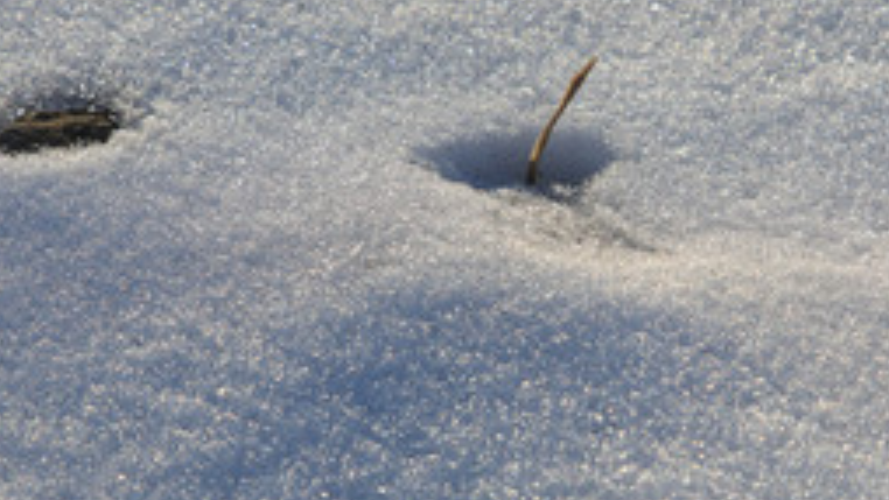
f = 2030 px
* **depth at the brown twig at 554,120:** 92.1 cm
